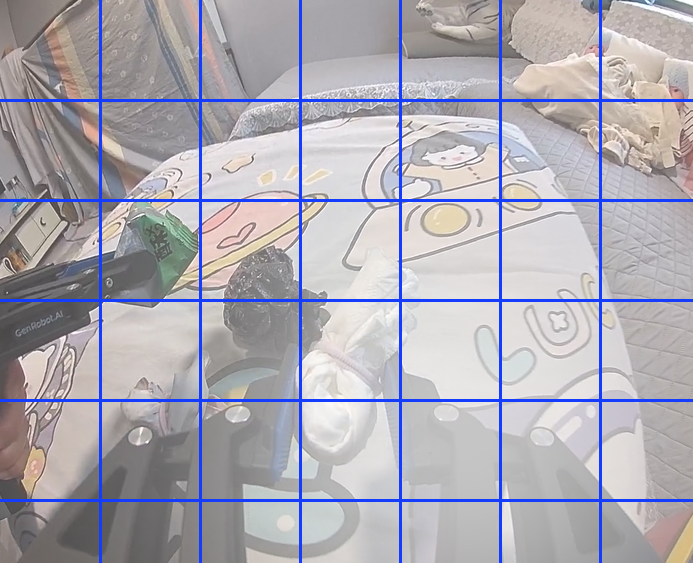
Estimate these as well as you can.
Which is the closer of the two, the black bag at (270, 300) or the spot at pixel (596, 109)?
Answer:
The black bag at (270, 300)
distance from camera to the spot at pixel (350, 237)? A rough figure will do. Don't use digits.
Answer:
Thirty centimetres
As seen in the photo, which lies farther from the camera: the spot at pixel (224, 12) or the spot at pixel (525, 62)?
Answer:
The spot at pixel (224, 12)
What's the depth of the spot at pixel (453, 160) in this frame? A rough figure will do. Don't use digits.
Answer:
Thirty-five centimetres
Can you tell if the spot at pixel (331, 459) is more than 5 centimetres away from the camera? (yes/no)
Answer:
Yes
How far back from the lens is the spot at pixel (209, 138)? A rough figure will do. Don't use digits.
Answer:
One hundred seventy centimetres
